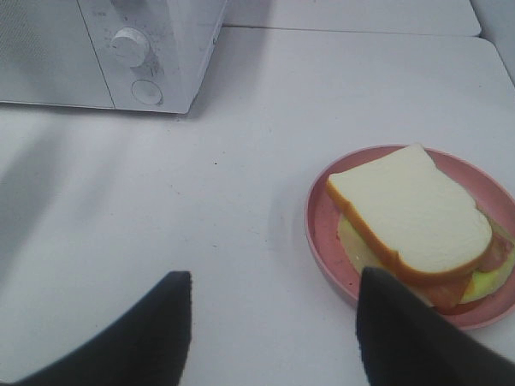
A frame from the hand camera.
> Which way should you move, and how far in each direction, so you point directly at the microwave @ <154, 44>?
0.119 metres left; 0.054 metres up
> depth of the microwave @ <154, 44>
0.458 metres
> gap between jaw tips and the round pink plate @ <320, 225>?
0.299 metres
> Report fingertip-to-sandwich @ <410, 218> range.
0.270 metres
